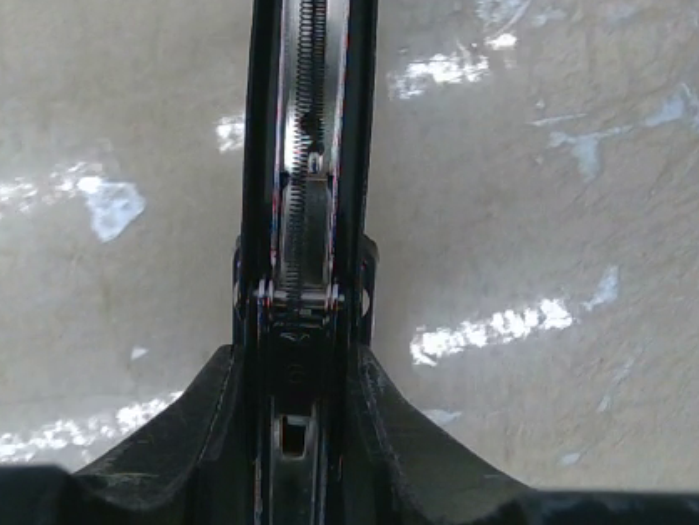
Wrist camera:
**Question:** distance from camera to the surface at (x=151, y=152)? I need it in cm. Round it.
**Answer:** 17

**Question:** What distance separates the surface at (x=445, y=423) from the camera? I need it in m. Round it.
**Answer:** 0.19

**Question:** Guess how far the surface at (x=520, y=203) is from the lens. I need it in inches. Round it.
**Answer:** 7

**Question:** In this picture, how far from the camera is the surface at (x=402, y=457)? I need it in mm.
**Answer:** 84

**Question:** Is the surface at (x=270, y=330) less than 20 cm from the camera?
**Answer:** Yes.

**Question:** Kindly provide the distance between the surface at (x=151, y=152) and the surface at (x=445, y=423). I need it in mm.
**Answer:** 113

